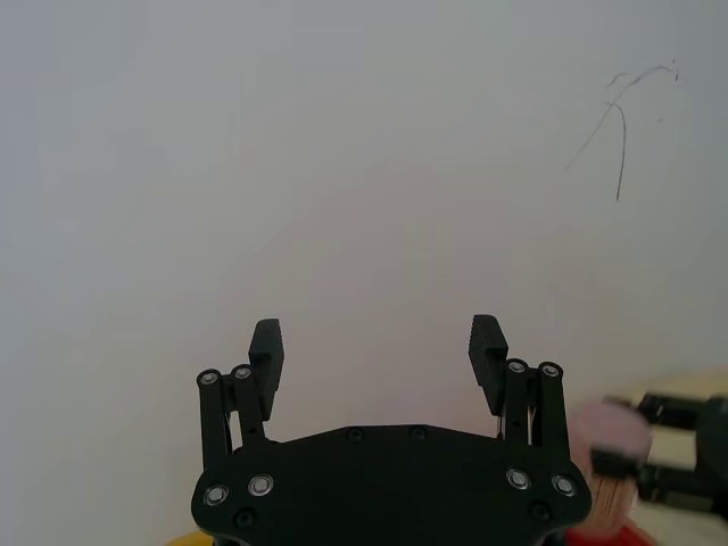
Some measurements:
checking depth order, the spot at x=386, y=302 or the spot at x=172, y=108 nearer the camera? The spot at x=172, y=108.
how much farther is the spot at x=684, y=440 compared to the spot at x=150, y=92 About 0.205 metres.
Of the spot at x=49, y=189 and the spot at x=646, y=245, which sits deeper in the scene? The spot at x=646, y=245.
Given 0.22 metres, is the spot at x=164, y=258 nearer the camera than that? No.
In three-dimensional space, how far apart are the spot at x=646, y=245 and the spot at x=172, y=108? About 0.536 metres.
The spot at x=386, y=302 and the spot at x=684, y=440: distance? About 0.429 metres.
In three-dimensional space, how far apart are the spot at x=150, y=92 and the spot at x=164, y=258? About 0.132 metres.
